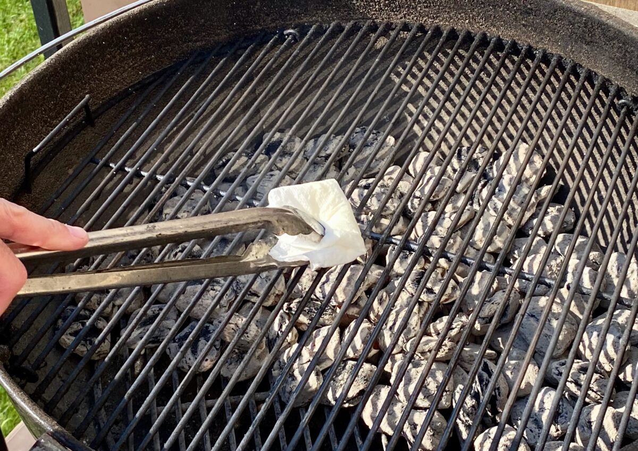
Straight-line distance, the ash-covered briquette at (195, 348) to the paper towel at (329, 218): 15.9 cm.
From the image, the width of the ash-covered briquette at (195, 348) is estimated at 4.0 cm.
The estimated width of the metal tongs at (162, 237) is 3.6 cm.
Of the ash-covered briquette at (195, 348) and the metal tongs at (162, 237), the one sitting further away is the ash-covered briquette.
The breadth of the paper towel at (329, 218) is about 6.3 cm.
